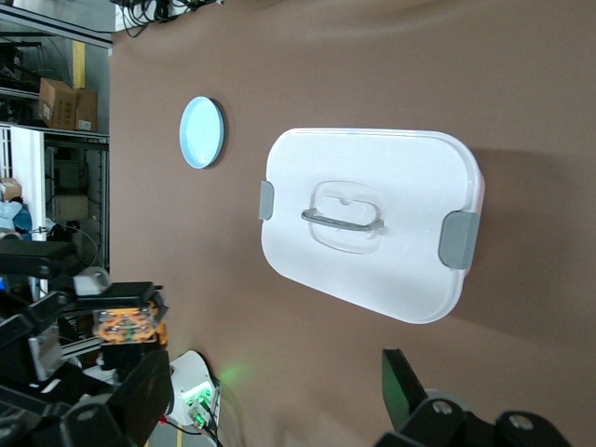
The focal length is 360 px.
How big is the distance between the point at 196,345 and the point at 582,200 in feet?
3.25

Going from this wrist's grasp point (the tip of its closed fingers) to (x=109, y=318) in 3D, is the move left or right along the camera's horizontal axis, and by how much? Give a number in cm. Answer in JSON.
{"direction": "left", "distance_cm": 14.6}

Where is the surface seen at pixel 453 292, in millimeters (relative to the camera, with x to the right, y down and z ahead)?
(178, 79, 419)

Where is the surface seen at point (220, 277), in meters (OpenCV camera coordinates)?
(-0.214, 0.142, 0.965)

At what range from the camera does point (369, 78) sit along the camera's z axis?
63.0 cm

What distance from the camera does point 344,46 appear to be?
660 mm

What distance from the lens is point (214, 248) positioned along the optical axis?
972mm

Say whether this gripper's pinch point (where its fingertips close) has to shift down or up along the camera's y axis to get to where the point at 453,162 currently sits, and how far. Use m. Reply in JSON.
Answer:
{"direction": "up", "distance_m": 0.130}

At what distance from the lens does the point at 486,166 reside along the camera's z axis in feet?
1.70

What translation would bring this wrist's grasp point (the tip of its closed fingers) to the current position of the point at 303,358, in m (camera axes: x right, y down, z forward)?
(0.017, 0.234, 0.624)

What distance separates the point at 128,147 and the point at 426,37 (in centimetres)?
107.3

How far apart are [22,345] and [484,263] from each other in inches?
21.79

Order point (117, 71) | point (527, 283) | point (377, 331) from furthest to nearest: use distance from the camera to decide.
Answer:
1. point (117, 71)
2. point (377, 331)
3. point (527, 283)

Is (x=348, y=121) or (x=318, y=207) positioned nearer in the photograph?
(x=318, y=207)

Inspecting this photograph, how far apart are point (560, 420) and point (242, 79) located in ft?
2.82

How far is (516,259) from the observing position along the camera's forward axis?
503mm

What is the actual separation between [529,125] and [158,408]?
540 mm

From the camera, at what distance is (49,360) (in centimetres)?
29.2

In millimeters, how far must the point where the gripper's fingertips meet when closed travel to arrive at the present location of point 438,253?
309

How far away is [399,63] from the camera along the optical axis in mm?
593

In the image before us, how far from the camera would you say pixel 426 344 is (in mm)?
600

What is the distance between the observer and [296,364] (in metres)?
0.80

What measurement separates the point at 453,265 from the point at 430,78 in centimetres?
31.6

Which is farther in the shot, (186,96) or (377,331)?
(186,96)

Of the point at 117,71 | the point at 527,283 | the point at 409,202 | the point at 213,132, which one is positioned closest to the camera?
the point at 409,202

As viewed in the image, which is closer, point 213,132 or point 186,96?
point 213,132

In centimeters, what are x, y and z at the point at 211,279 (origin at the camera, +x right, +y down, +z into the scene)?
(-24.3, 15.1, 99.3)
